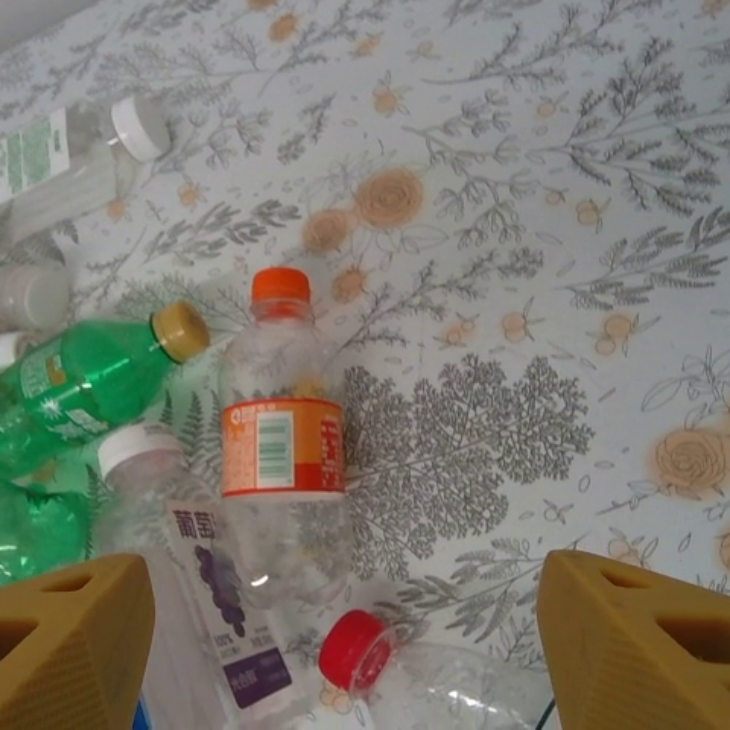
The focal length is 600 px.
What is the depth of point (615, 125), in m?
0.308
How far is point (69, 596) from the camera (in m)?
0.075
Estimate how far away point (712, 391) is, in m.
0.261
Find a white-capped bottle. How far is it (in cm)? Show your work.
Position in the image: (75, 160)
Opposite edges: (35, 122), (74, 216)
Size in pixels = √((74 - 35)² + (216 - 122)²) = 102 px
Real size ≈ 6.4 cm
Depth = focal length · real size / size in pixels = 600 · 6.4 / 102 = 37.6 cm
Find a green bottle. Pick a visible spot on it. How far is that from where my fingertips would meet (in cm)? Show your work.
Where the fingertips would meet: pixel (345, 582), depth ≈ 9.4 cm
Green bottle: pixel (92, 379), depth ≈ 30.7 cm
Ahead = object depth - fingertip depth = 30.7 - 9.4 = 21.3 cm
Right of the fingertips ≈ -12.9 cm
Down from the fingertips ≈ -2.6 cm
Total distance = √(ahead² + right² + down²) = √(21.3² + (-12.9)² + (-2.6)²) = 25.0 cm
